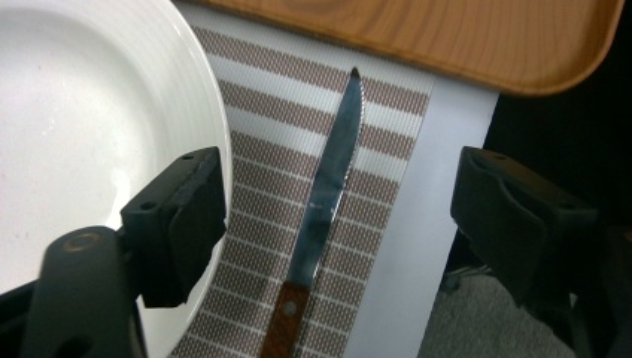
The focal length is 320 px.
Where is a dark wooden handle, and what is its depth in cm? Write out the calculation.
Position in the image: (283, 327)
Edge pixels: (272, 319), (299, 327)
Size in pixels = sqrt((299 - 272)^2 + (327 - 319)^2) = 28 px
True size: about 1.3 cm
Distance = focal length * true size / size in pixels = 320 * 1.3 / 28 = 14.9 cm
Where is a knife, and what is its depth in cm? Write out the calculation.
Position in the image: (333, 170)
Edge pixels: (304, 211), (332, 220)
Size in pixels = sqrt((332 - 304)^2 + (220 - 211)^2) = 29 px
True size: about 1.4 cm
Distance = focal length * true size / size in pixels = 320 * 1.4 / 29 = 15.4 cm
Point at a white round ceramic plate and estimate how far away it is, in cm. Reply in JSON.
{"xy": [111, 100], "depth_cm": 15.7}
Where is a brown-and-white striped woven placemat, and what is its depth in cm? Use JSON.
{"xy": [282, 70], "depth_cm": 16.3}
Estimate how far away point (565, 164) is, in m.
0.154
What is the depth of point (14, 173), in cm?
15.9
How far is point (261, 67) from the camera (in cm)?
16.3
